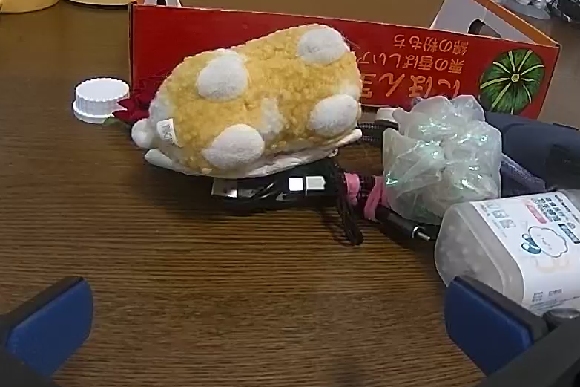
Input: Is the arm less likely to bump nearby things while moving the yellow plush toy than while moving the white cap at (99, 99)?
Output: No
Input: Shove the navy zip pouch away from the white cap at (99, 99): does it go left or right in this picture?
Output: Right
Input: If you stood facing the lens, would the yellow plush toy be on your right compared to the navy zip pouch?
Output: Yes
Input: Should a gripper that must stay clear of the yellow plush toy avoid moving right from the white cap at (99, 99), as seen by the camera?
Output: Yes
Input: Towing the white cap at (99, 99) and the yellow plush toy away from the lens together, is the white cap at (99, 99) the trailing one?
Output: No
